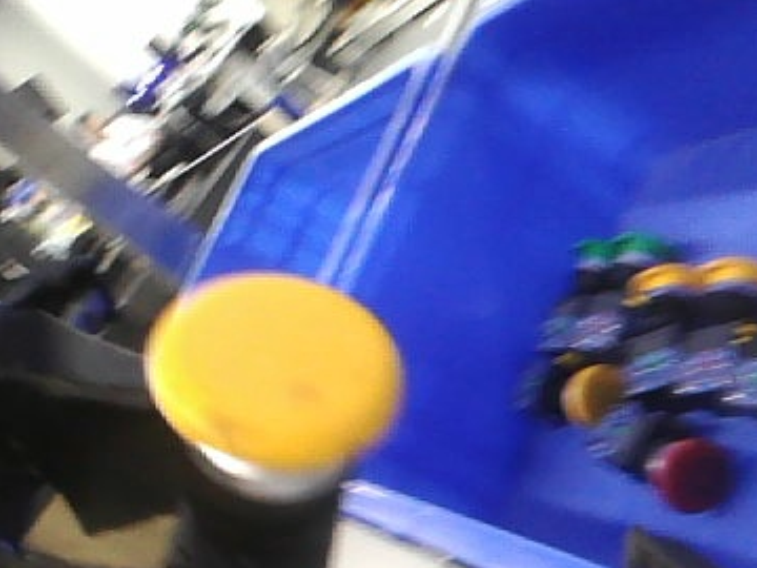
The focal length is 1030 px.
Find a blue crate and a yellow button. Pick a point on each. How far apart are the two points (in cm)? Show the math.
Blue crate: at (734, 72), depth ≈ 58.9 cm
Yellow button: at (272, 369), depth ≈ 14.6 cm
Gap in the image plane ≈ 29.4 cm
Depth gap = 58.9 − 14.6 = 44.3 cm
Straight-line distance = √(gap in the image plane² + depth gap²) = √(29.4² + 44.3²) = 53.2 cm
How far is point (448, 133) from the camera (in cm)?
66.7
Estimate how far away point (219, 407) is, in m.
0.142
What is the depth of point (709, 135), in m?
0.653
